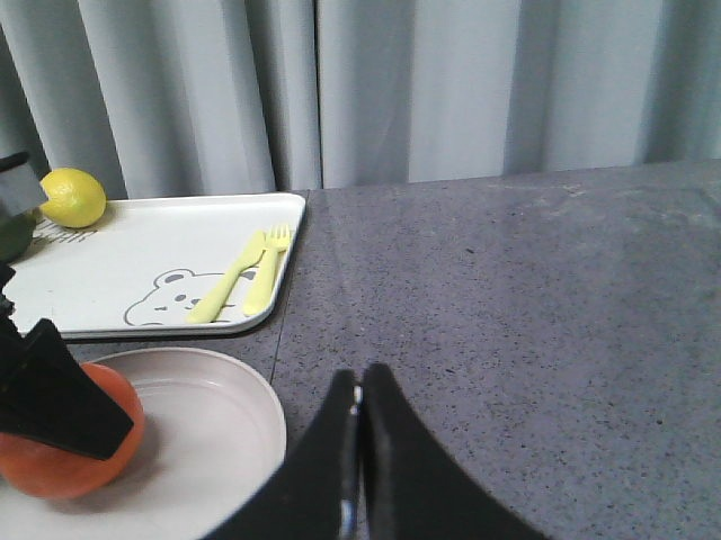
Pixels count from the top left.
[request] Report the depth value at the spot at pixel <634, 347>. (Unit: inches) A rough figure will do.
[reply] 15
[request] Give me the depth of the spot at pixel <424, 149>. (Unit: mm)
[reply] 705
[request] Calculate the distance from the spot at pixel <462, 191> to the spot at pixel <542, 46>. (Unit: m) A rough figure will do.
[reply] 0.19
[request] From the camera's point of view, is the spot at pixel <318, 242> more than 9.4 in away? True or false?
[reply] True.
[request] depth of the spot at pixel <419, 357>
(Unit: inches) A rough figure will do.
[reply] 16
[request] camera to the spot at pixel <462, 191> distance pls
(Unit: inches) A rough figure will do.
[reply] 26
